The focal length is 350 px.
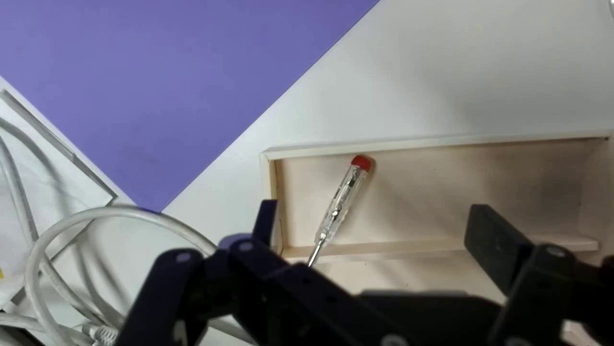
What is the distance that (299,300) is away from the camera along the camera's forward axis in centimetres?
8.4

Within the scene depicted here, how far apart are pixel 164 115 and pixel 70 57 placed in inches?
3.34

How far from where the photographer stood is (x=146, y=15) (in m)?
0.272

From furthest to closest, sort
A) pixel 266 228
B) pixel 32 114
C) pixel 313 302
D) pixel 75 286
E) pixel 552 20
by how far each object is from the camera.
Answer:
1. pixel 75 286
2. pixel 32 114
3. pixel 552 20
4. pixel 266 228
5. pixel 313 302

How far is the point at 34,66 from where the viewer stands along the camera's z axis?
0.282 meters

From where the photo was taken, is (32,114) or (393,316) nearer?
(393,316)

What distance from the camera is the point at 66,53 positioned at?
0.279 m

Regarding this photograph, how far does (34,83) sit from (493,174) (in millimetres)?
377

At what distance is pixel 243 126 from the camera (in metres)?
0.286

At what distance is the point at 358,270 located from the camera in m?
0.302

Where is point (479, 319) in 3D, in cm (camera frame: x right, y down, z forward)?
(4.2, 3.6, 8.7)

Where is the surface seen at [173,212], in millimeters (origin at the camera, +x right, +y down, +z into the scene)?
(-117, 33, 303)

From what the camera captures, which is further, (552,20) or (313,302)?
(552,20)

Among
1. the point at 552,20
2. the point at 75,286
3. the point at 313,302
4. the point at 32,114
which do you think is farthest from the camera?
the point at 75,286

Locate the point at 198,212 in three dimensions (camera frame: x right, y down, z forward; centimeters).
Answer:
(-9.5, 3.2, 30.2)

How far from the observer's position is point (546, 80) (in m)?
0.271

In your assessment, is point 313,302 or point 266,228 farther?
point 266,228

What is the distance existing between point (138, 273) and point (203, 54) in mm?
200

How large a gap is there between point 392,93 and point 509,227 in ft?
0.550

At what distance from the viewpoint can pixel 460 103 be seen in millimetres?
277

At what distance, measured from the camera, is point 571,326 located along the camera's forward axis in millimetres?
298

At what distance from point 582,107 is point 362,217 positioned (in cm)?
19.0

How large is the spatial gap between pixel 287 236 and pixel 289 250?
1.2cm
